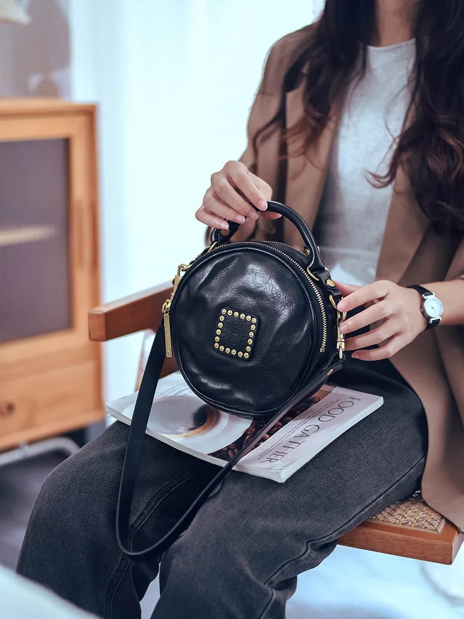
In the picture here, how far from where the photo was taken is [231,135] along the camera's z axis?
1.52m

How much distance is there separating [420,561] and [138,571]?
2.38ft

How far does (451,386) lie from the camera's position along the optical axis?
0.90 m

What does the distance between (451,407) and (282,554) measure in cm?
32

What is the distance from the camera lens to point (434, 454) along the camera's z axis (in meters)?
0.85

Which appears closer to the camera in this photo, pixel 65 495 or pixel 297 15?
pixel 65 495

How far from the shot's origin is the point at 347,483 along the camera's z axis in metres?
0.77

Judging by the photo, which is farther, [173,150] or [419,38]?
[173,150]

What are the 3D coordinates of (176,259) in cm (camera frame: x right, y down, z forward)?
(-13, -11, 169)

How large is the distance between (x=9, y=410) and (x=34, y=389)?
0.07 meters

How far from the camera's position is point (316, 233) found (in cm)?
107

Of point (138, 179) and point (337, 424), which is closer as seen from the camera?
point (337, 424)

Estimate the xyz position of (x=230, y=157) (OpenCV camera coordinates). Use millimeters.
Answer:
(-3, -310, 1542)

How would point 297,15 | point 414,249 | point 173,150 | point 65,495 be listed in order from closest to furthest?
point 65,495 → point 414,249 → point 297,15 → point 173,150

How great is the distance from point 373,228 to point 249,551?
0.49 metres

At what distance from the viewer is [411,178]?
940 mm

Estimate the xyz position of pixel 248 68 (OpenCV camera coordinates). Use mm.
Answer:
(31, -462, 1450)

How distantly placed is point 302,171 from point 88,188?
79 centimetres

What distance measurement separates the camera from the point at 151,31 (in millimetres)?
1636

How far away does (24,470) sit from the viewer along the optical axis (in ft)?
5.66

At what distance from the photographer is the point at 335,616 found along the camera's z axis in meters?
1.22

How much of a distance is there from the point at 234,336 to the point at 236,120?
833 millimetres

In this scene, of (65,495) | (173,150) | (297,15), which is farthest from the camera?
(173,150)
